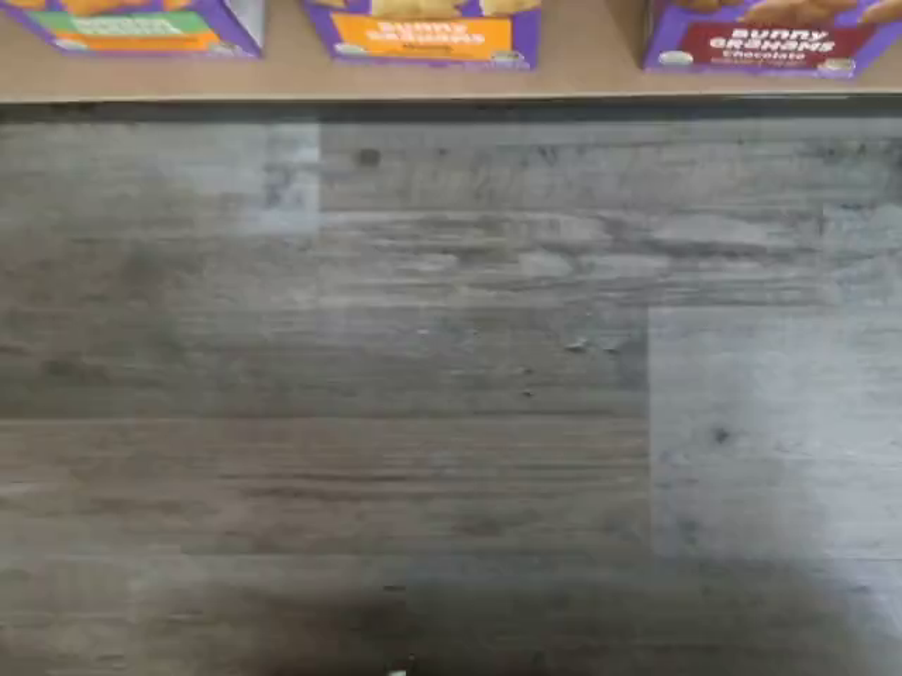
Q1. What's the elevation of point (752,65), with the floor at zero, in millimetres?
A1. 90 mm.

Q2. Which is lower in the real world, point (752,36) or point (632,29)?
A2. Point (632,29).

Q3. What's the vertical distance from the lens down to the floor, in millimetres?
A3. 635 mm.

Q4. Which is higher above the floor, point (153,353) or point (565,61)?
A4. Point (565,61).

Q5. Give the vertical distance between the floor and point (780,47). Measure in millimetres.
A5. 121 mm.

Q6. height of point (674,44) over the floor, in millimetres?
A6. 118 mm.

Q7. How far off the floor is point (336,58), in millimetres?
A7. 80 mm.

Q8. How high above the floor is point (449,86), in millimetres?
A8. 66 mm.

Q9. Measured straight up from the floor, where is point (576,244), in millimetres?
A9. 0 mm.

